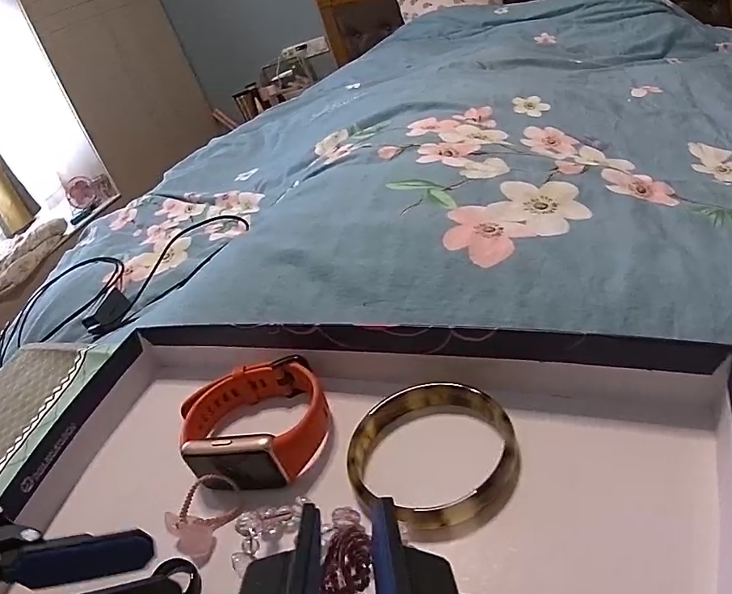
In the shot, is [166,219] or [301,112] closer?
[166,219]

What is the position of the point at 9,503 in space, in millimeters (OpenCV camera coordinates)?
(-179, 94, 185)

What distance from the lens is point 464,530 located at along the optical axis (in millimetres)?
146

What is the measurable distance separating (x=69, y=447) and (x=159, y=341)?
3.16 inches

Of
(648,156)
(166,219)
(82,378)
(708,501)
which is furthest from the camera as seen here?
(166,219)

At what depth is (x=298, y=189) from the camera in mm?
606

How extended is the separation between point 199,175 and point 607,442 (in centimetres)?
110.0

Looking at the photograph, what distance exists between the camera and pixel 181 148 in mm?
2561

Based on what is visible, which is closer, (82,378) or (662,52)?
(82,378)

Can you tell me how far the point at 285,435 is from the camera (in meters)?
0.176

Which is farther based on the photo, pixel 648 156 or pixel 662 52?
pixel 662 52

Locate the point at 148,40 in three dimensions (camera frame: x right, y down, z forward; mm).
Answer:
(-1149, -1487, 2308)

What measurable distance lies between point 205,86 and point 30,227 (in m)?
1.270

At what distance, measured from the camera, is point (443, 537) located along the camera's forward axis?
0.479 feet

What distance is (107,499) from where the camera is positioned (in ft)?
0.672

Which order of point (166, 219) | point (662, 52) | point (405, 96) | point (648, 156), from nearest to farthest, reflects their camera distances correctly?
point (648, 156) → point (405, 96) → point (166, 219) → point (662, 52)

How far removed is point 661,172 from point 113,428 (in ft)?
1.973

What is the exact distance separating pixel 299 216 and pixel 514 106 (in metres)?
0.414

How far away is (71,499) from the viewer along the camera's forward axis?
212 mm

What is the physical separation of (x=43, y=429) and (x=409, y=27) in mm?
1853

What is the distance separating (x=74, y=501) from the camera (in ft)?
0.689

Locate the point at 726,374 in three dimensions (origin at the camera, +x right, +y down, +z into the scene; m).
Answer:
(0.126, 0.020, 0.139)

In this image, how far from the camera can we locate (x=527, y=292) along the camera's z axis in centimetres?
35.6
